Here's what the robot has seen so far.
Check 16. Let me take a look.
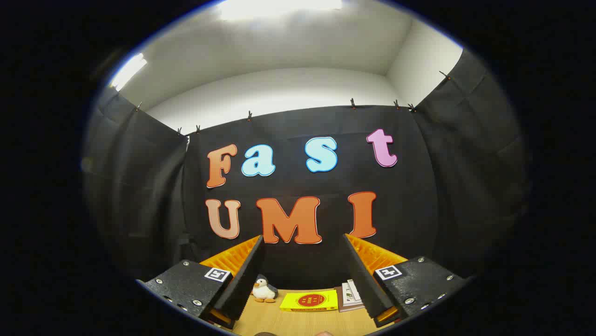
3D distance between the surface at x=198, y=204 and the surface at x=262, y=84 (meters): 1.66
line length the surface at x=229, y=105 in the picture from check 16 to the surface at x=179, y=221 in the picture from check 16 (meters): 1.42
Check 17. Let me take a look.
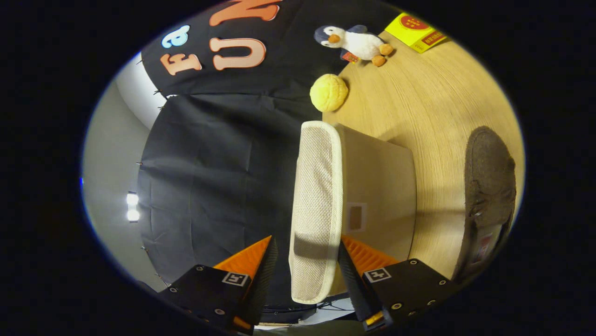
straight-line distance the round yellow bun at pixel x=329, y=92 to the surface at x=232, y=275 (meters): 0.56
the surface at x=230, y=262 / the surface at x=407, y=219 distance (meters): 0.26
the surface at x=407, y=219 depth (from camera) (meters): 0.20
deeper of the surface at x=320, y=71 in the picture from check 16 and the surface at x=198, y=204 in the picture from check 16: surface at x=320, y=71 in the picture from check 16
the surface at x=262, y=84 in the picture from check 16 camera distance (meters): 1.52
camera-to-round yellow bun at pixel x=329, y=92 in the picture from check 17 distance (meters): 0.45
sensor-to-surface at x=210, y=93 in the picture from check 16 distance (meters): 1.51
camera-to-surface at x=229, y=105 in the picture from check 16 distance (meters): 1.40
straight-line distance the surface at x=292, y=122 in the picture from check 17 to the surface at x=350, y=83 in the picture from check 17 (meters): 0.54
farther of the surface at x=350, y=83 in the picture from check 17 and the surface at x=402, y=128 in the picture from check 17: surface at x=350, y=83 in the picture from check 17
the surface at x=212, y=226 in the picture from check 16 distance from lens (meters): 0.87
